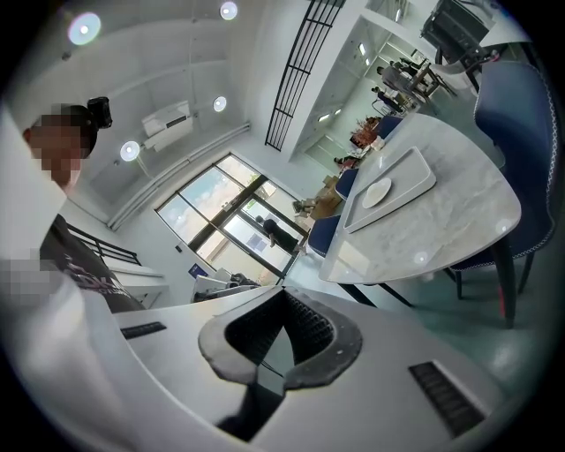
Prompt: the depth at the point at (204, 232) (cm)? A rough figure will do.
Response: 344

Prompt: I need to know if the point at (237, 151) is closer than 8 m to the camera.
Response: yes

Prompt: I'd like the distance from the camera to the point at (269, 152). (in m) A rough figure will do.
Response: 4.80

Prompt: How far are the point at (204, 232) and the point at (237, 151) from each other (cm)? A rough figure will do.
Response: 310

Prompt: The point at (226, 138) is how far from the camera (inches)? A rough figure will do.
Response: 165

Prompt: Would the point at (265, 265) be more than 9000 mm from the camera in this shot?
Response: no

